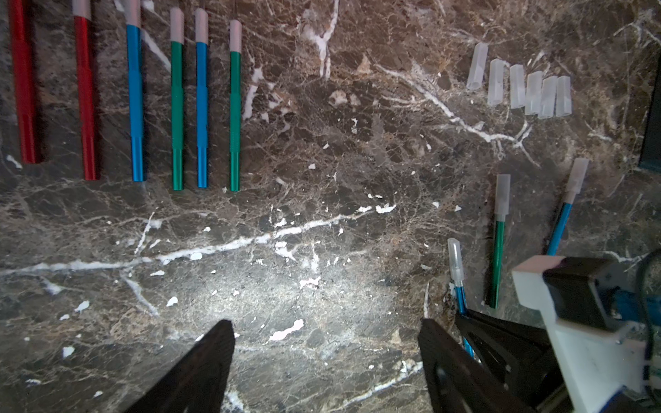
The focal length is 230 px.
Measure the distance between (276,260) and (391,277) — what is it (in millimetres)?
114

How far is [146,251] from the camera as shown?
0.168 m

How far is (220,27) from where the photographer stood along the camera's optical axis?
0.556 feet

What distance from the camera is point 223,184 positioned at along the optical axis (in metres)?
0.179

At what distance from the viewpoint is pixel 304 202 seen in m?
0.198

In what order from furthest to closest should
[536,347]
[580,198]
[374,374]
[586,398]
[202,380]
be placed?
1. [580,198]
2. [374,374]
3. [536,347]
4. [586,398]
5. [202,380]

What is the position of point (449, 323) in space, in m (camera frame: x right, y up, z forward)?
(0.136, -0.126, 0.253)

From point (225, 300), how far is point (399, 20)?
0.889ft

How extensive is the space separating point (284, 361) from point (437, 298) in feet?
0.538

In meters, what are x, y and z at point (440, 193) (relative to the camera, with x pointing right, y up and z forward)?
(0.118, 0.007, 0.236)

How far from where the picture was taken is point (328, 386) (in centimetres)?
21.9

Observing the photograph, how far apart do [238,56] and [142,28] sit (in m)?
0.063

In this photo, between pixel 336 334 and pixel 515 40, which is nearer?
pixel 336 334

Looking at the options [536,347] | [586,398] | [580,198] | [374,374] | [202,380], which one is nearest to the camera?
[202,380]

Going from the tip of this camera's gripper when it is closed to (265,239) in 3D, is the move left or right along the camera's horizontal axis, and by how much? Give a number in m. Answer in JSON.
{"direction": "left", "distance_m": 0.048}

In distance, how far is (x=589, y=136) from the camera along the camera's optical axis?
0.959 feet

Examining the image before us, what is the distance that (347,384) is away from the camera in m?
0.224

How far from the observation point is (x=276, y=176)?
190mm

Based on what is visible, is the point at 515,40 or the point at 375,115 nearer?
the point at 375,115

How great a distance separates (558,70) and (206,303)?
43.4 centimetres

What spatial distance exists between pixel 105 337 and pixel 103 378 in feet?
0.095

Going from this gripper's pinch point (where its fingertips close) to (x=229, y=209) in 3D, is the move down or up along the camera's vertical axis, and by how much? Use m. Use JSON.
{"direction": "up", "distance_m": 0.044}

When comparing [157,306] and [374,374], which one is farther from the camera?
[374,374]

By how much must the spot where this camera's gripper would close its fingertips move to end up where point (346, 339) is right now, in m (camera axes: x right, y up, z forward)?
(0.021, -0.073, 0.125)

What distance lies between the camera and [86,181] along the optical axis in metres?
0.155

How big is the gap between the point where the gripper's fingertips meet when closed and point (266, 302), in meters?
0.116

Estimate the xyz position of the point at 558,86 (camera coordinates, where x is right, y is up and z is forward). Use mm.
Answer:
(268, 122, 264)
